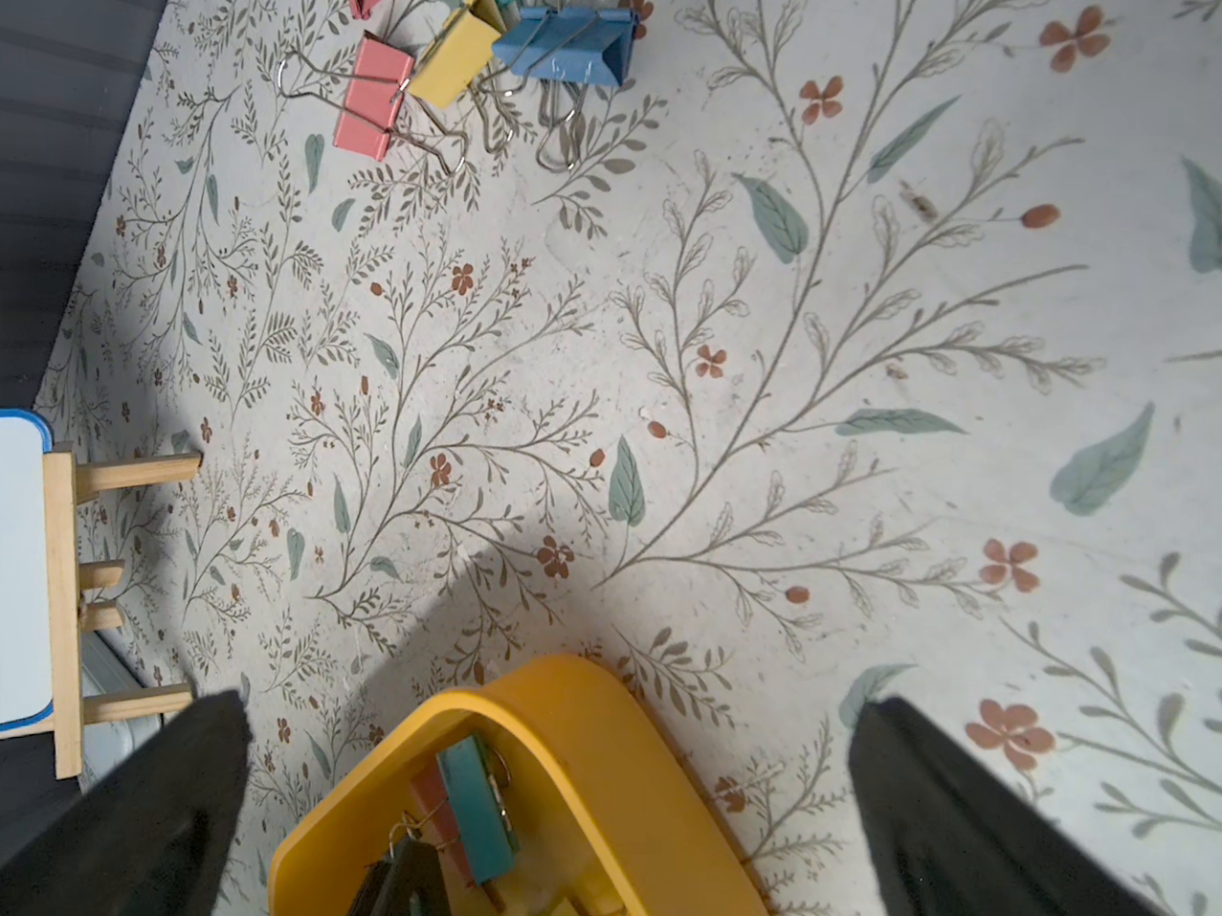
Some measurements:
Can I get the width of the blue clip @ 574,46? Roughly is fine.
Approximately 29 mm
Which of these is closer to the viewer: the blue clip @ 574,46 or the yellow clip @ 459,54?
The blue clip
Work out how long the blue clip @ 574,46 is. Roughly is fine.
Approximately 52 mm
